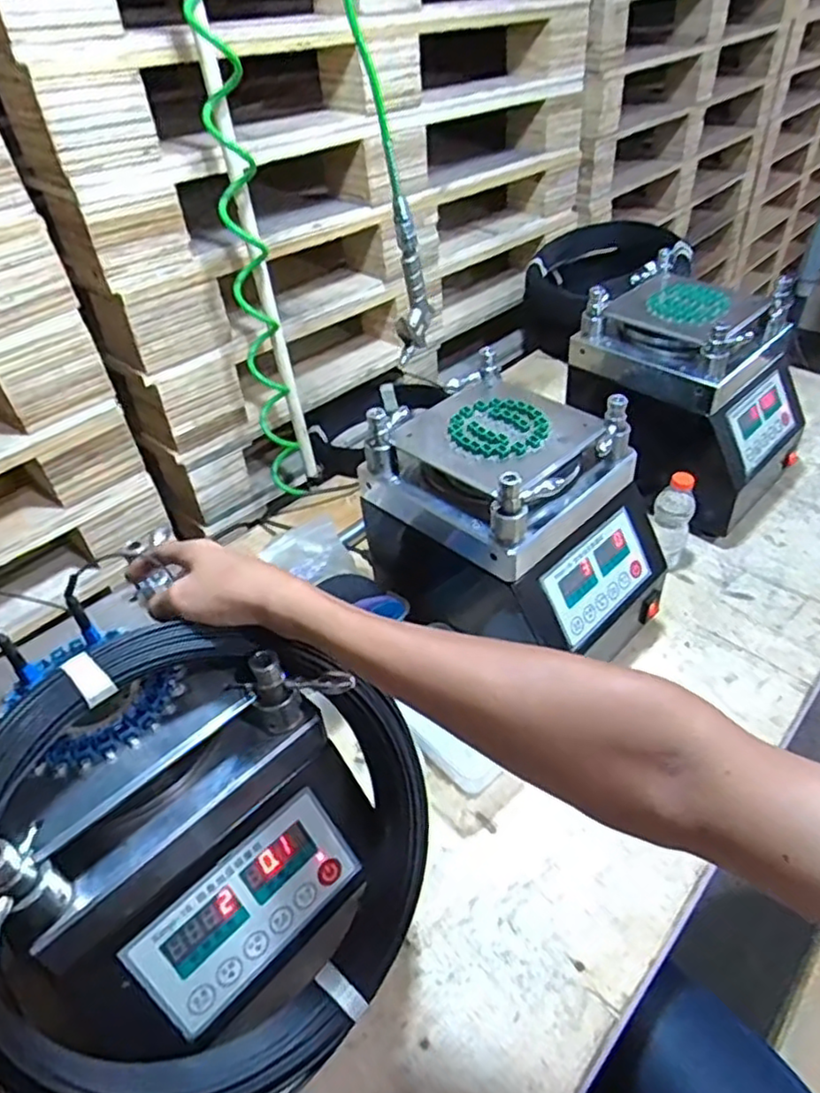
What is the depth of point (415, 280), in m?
0.773
